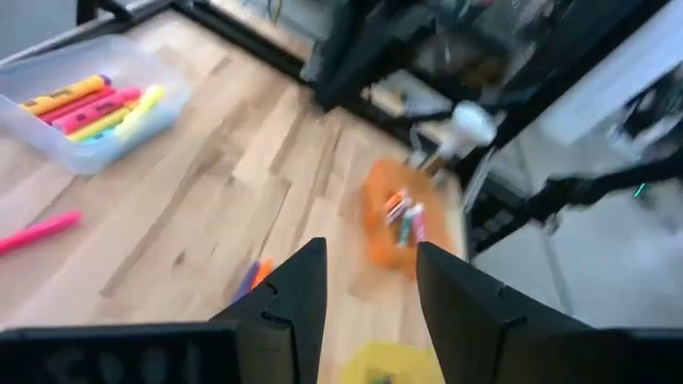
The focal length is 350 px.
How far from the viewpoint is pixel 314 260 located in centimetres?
8.8

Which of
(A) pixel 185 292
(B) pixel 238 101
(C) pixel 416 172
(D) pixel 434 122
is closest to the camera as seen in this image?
(A) pixel 185 292

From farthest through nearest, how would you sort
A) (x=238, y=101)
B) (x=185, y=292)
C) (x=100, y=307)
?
(x=238, y=101), (x=185, y=292), (x=100, y=307)

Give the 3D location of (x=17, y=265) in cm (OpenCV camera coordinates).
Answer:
(-29.3, 6.2, 30.7)

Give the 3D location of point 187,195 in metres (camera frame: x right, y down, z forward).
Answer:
(-0.196, 0.000, 0.429)

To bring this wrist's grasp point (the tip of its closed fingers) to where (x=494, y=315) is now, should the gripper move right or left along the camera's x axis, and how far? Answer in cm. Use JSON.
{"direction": "right", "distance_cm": 1.8}

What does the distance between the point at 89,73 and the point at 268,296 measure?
531 millimetres

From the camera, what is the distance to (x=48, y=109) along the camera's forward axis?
37.4cm

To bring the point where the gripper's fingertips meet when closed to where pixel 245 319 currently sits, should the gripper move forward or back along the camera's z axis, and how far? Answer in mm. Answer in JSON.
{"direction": "back", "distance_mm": 49}

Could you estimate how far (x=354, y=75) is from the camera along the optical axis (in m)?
0.215

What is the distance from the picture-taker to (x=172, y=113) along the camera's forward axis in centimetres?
48.3

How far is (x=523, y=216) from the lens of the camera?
95.6 cm

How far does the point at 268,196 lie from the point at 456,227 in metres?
0.401

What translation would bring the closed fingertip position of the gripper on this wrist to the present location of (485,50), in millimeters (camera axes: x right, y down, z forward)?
(74, -106, 96)

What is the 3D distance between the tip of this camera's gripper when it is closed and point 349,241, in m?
0.421

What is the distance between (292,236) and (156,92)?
0.266 metres

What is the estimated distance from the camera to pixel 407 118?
835 millimetres

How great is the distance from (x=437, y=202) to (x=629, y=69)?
3.292 metres

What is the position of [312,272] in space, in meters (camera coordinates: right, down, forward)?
(-0.008, 0.018, 0.081)

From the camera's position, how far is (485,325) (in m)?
0.066

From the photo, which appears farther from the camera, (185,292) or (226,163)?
(226,163)

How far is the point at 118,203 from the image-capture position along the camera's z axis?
0.381 meters

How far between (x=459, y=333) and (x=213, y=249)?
0.381 m

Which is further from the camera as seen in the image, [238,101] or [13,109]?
[238,101]

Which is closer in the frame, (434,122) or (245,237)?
(245,237)

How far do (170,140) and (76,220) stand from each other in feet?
0.506

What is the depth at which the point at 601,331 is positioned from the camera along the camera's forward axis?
0.041 m
